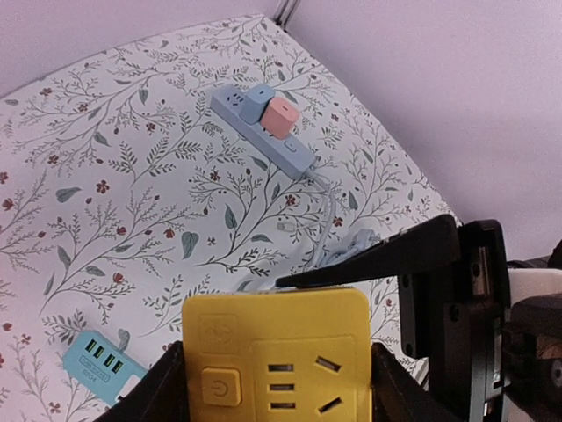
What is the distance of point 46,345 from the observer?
21.8 centimetres

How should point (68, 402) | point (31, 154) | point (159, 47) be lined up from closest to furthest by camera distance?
point (68, 402) < point (31, 154) < point (159, 47)

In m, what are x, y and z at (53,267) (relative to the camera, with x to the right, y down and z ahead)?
(-0.241, 0.065, 0.254)

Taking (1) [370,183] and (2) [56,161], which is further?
(1) [370,183]

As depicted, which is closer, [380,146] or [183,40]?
[183,40]

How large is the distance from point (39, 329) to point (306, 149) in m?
0.404

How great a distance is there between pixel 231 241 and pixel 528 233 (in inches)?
24.52

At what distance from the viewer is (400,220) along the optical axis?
477 millimetres

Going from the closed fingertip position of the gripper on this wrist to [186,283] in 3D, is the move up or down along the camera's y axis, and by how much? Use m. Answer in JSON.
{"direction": "down", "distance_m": 0.031}

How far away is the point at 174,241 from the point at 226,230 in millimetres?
65

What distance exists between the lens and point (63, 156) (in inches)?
11.97

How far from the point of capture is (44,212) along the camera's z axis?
0.271 meters

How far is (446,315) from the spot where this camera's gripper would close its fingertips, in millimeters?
76

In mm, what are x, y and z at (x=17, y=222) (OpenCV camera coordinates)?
(-297, 19, 251)

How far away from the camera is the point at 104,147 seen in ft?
1.089

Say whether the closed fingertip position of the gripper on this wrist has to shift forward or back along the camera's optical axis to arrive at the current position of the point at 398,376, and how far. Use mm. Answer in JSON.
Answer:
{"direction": "back", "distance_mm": 23}

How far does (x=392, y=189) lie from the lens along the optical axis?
500mm

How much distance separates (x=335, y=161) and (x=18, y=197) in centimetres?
45.6

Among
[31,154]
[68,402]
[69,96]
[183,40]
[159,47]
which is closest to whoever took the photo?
[68,402]

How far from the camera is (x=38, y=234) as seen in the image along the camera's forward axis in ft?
0.848

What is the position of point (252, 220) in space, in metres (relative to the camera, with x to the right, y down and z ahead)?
(-0.032, 0.017, 0.372)

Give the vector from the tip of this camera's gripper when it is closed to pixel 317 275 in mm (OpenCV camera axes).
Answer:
(16, -24, 28)

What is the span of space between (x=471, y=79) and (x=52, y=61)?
71.0 cm

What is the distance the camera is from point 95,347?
8.62 inches

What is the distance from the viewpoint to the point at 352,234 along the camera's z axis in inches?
16.68

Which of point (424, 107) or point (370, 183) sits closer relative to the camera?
point (370, 183)

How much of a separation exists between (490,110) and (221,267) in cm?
53.9
